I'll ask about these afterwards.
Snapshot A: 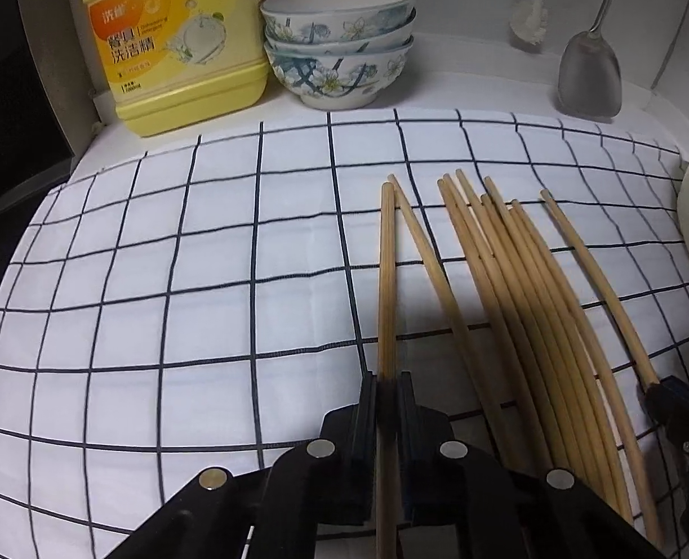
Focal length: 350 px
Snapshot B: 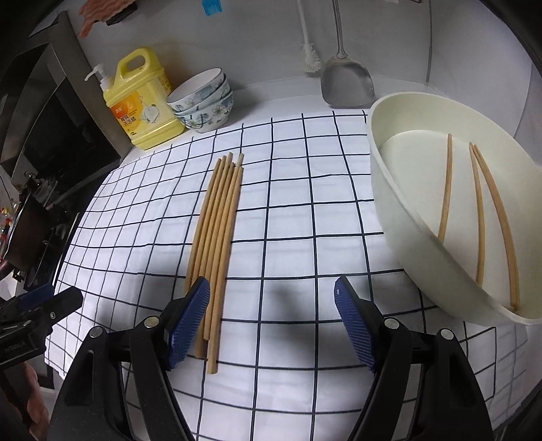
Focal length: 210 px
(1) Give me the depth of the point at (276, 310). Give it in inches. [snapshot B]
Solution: 6.5 in
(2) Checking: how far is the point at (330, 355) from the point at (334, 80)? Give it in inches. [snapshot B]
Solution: 14.6 in
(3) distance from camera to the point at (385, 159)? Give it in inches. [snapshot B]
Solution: 7.7 in
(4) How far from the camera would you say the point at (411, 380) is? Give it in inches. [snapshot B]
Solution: 4.1 in
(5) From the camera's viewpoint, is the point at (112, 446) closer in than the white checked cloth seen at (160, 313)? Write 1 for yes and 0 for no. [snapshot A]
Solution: 1
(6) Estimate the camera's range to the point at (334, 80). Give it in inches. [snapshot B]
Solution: 10.5 in
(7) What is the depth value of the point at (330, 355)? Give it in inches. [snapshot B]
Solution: 5.4 in
